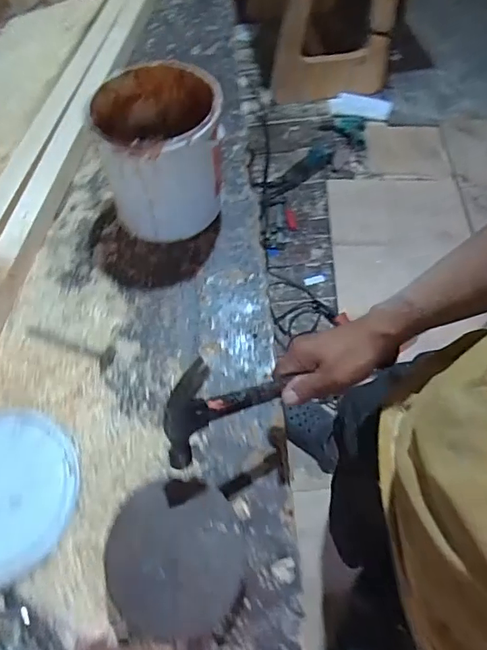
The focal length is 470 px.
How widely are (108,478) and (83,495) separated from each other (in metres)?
0.03

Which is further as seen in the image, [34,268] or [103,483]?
[34,268]

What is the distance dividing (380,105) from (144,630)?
6.642ft

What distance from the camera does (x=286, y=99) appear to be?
197.1 centimetres

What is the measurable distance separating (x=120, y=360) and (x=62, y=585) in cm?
24.7

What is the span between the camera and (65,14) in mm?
1008

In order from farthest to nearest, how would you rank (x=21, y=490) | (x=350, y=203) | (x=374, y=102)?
(x=374, y=102)
(x=350, y=203)
(x=21, y=490)

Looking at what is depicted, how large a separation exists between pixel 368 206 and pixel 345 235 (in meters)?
0.17

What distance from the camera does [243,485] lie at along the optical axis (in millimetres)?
542

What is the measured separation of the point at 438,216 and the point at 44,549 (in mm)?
1622

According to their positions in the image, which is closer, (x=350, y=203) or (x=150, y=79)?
(x=150, y=79)

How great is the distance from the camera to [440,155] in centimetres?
185.5

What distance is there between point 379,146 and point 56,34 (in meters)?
1.31

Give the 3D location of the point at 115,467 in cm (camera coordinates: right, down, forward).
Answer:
(-14.7, 15.8, 54.6)

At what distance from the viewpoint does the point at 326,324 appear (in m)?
1.50

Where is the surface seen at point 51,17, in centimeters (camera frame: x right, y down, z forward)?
(-46.6, -74.9, 100.6)

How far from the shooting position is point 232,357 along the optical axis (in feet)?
2.01

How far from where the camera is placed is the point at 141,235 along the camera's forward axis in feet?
2.29

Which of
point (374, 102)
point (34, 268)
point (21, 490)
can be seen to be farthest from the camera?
point (374, 102)

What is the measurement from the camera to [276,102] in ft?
6.45

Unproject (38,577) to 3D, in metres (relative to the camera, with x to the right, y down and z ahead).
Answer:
(-0.211, 0.253, 0.498)

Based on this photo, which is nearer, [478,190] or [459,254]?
[459,254]

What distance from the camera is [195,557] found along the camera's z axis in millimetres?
505
